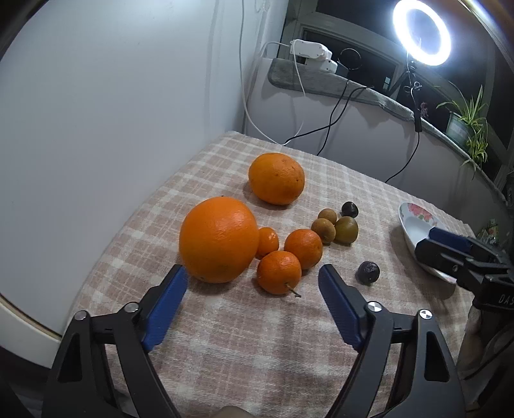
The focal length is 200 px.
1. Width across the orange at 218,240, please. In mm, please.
~61 millimeters.
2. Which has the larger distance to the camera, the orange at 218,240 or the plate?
The plate.
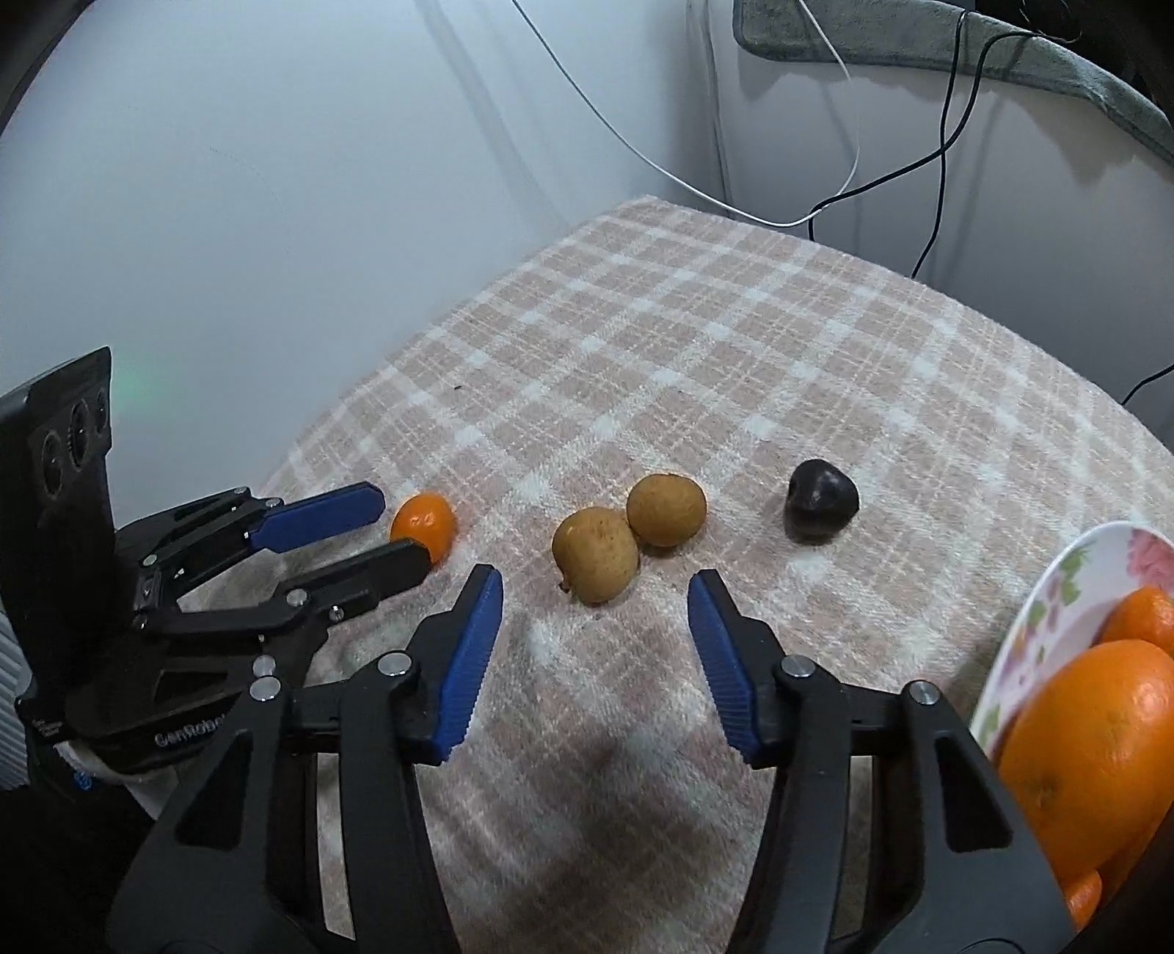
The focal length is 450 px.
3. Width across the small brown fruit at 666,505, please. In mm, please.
~26 millimeters.
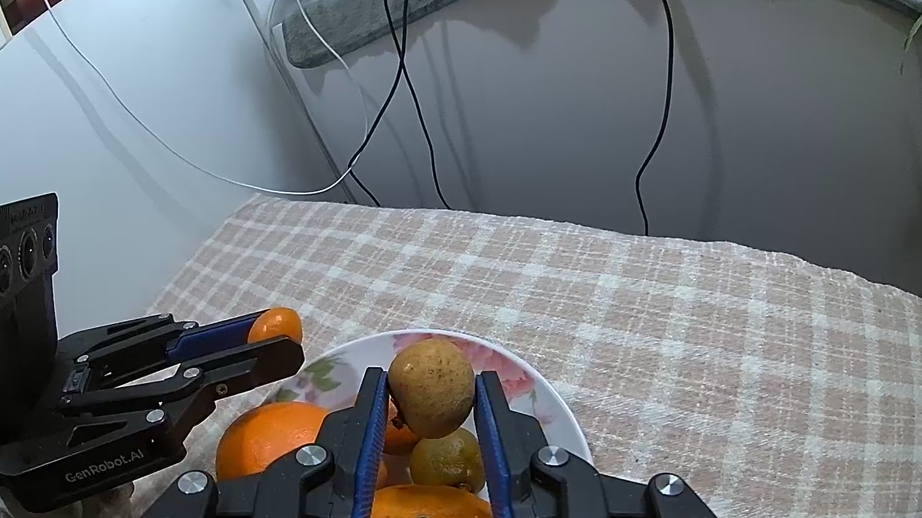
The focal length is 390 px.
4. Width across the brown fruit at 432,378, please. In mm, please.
~25 millimeters.
